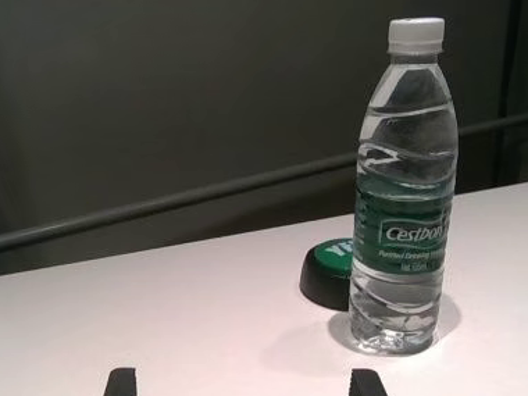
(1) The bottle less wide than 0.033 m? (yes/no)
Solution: no
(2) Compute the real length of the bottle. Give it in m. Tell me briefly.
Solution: It measures roughly 0.236 m.
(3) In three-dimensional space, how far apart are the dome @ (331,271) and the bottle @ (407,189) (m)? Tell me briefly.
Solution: It's about 0.130 m.
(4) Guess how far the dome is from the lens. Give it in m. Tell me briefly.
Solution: Approximately 0.470 m.
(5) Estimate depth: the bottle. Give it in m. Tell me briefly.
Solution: Somewhere near 0.358 m.
